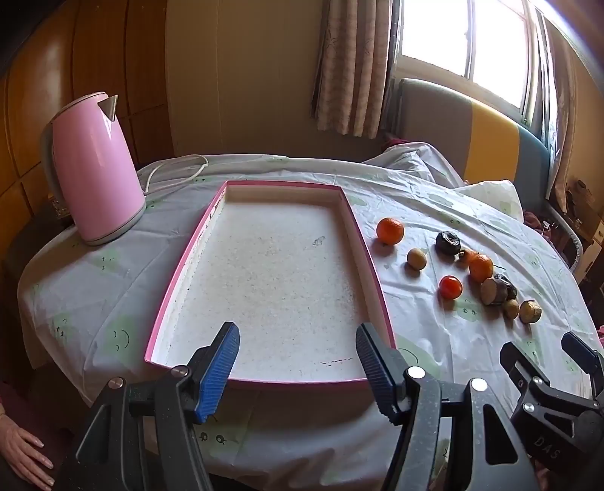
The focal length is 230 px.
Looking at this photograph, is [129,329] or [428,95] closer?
[129,329]

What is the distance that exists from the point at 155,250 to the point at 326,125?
1.065 m

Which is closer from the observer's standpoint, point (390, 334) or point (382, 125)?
point (390, 334)

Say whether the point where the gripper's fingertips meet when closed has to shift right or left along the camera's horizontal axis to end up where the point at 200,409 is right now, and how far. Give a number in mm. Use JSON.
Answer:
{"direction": "left", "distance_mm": 31}

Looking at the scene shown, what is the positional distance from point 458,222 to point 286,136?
3.835ft

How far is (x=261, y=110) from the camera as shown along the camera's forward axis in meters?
1.150

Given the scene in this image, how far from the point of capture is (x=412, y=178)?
0.484 m

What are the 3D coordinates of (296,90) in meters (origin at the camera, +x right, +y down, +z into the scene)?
(-0.001, -0.966, 1.029)

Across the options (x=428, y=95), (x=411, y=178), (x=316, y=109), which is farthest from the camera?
(x=316, y=109)

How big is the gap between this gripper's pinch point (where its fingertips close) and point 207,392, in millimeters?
70

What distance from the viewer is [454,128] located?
0.798m

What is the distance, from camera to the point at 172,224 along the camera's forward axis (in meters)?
0.314

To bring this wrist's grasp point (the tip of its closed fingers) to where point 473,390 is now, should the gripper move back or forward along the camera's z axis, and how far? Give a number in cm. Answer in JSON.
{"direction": "back", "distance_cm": 7.5}

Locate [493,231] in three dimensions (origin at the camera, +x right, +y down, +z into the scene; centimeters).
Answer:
(43.5, -7.1, 37.1)

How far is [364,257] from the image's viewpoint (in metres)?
0.246

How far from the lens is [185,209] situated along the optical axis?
13.61 inches

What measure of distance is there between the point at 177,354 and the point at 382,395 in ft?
0.549

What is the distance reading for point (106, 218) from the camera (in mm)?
268

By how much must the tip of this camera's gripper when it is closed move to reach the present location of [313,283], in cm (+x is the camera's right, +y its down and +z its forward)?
(1.7, -1.5, 11.1)

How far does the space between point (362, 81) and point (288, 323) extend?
1.113 metres

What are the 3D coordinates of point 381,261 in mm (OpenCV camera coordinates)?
(108, -4, 281)

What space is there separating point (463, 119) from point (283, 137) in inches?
40.45

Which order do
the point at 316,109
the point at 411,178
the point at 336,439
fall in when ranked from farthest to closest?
the point at 316,109 → the point at 411,178 → the point at 336,439

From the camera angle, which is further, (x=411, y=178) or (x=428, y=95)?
(x=428, y=95)

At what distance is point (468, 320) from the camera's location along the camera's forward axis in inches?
8.37

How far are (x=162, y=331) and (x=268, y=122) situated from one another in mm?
1369

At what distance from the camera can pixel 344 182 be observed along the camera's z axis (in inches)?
16.98
